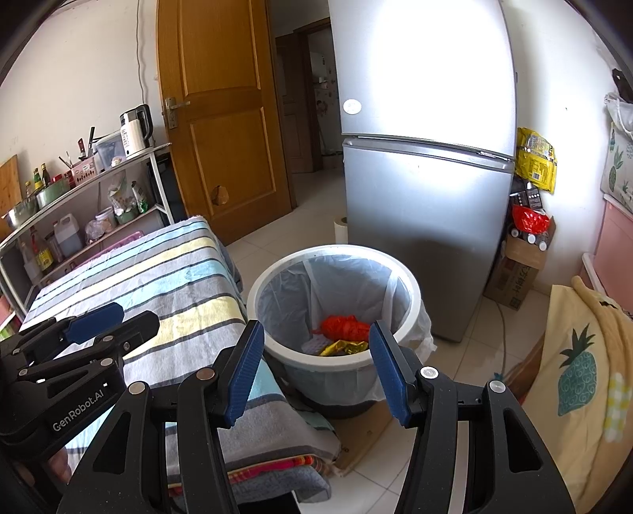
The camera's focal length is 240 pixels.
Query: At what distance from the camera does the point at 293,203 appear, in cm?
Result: Approx. 184.7 centimeters.
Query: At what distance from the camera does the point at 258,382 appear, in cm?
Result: Approx. 18.5 centimeters.
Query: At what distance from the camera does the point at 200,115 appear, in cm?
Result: Approx. 103.9 centimeters.
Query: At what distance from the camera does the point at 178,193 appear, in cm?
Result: Approx. 116.5 centimeters.
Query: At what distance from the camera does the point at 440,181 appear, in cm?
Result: Approx. 50.0 centimeters.
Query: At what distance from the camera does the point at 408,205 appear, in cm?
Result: Approx. 59.4 centimeters.
